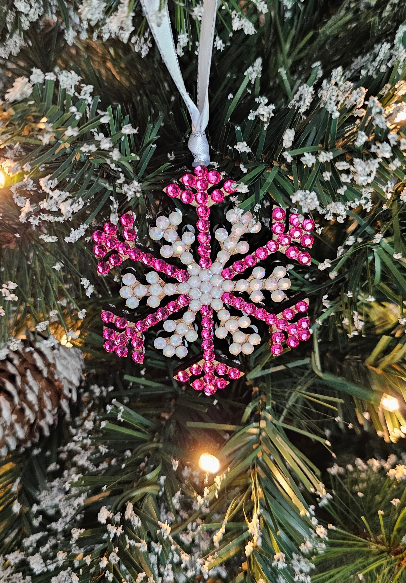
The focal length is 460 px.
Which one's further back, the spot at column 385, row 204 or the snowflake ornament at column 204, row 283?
The snowflake ornament at column 204, row 283 is farther.

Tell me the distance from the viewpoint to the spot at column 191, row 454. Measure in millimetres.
It's about 152 millimetres away.

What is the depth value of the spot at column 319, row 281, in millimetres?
Maybe 173 millimetres.

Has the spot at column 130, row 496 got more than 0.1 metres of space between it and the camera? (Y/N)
Y

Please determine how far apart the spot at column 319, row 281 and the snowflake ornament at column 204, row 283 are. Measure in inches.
About 1.7 inches, straight-line.

